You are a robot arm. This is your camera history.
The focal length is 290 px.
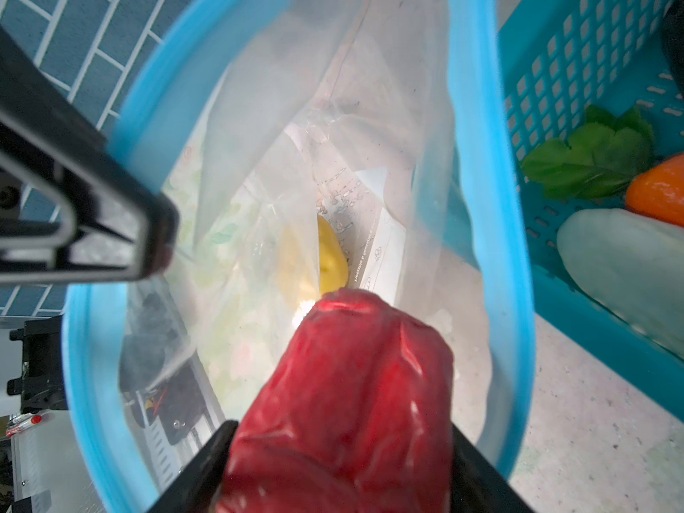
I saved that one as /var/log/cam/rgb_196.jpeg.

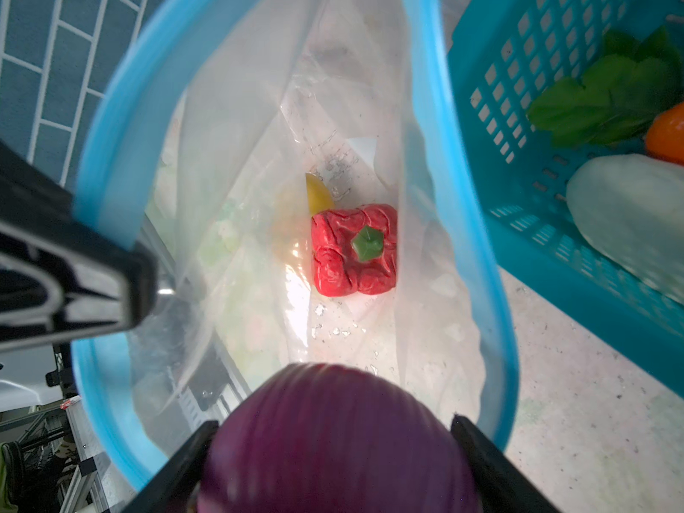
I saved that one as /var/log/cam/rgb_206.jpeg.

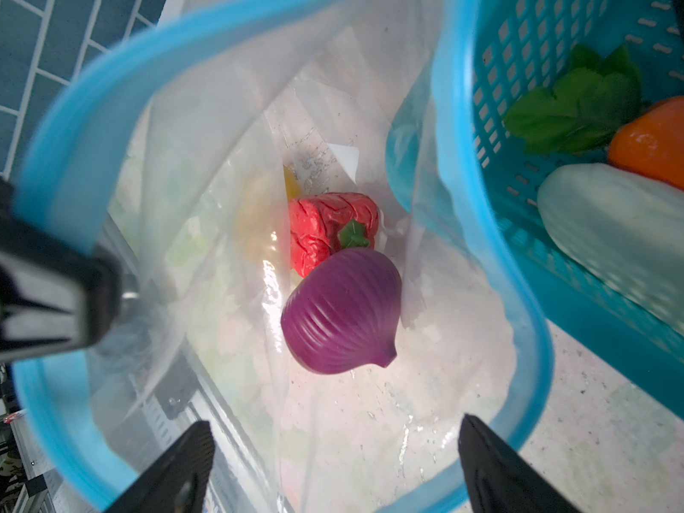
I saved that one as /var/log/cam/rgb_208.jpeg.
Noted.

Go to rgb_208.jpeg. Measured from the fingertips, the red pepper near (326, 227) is 123 millimetres away.
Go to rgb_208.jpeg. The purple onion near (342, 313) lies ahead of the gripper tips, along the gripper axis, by 53 millimetres.
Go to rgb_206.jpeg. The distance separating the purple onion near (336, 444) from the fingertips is 34 millimetres.
